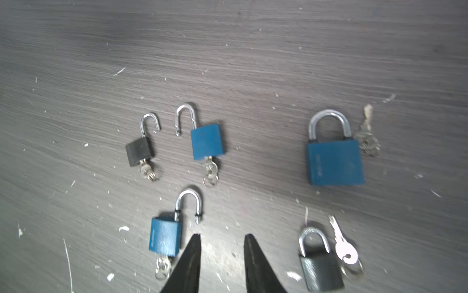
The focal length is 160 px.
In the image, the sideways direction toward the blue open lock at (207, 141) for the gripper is left.
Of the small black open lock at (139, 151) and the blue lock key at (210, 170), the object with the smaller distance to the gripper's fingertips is the blue lock key.
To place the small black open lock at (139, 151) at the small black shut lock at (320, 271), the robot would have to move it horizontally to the right in the image.
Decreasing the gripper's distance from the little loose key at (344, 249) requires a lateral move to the right.
